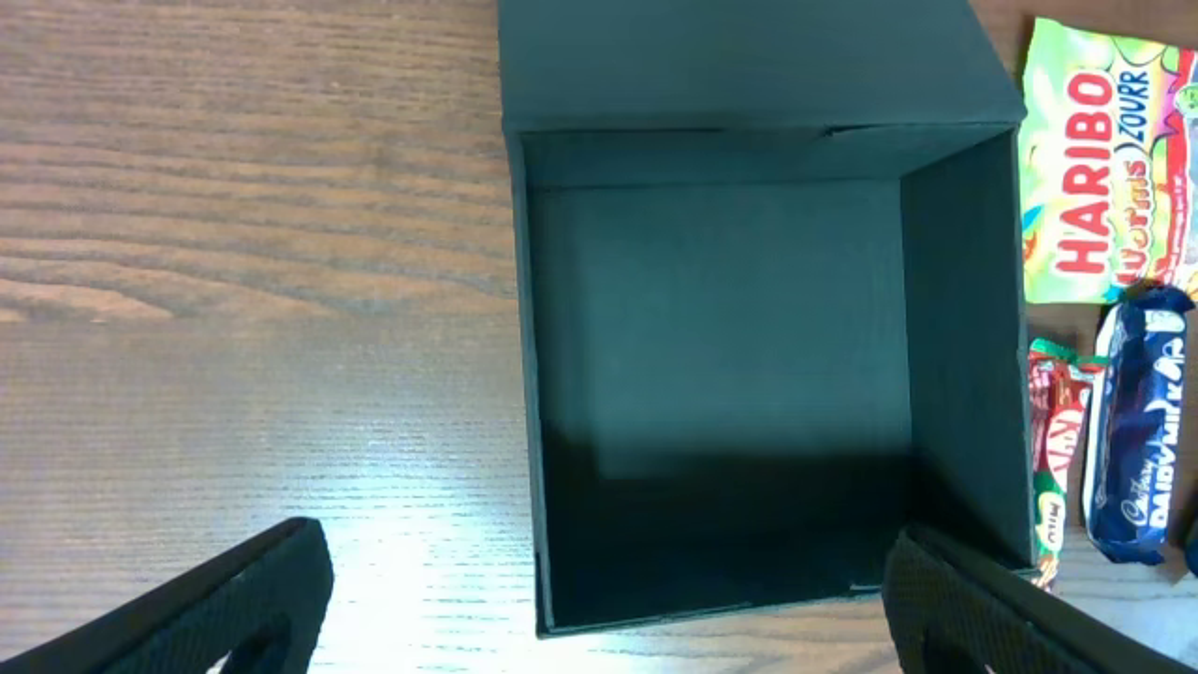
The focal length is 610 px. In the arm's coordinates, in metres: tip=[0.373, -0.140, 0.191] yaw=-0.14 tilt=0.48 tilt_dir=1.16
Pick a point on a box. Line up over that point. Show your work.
Box: pixel (762, 141)
Where the gripper would land: (543, 409)
Gap right in the image ≈ 0.080 m
Gap up in the image ≈ 0.110 m
Image right, in the arm's axes = (cos(yaw), sin(yaw)) = (cos(-0.14), sin(-0.14)) = (0.990, -0.140)
Image up, in the arm's axes = (-sin(yaw), cos(yaw)) = (0.140, 0.990)
Move = gap right · image right + gap up · image up = 0.080 · (0.990, -0.140) + 0.110 · (0.140, 0.990) = (0.095, 0.098) m
Target = tip + move = (0.373, -0.140) + (0.095, 0.098) = (0.468, -0.042) m
Distance to move = √(0.095² + 0.098²) = 0.136 m
Lined up already (within 0.02 m)? 0.136 ≥ 0.02, so no
